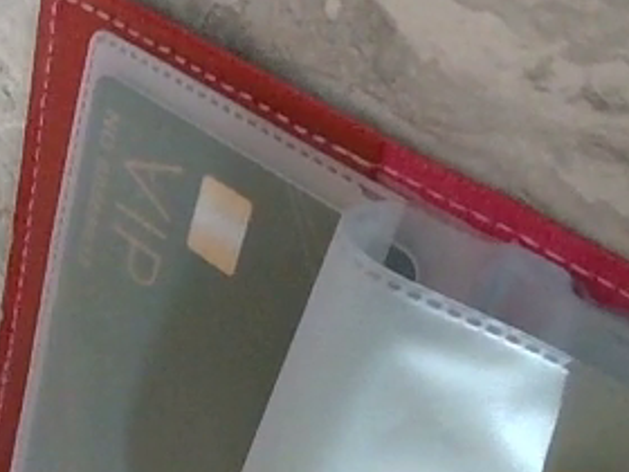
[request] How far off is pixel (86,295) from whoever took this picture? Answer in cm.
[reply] 15.0cm
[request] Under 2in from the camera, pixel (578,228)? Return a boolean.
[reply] false
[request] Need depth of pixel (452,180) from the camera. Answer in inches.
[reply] 3.9in
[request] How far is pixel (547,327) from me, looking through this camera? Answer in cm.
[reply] 9.7cm
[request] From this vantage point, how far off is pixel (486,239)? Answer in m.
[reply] 0.098m
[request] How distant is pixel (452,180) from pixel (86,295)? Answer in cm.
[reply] 7.6cm
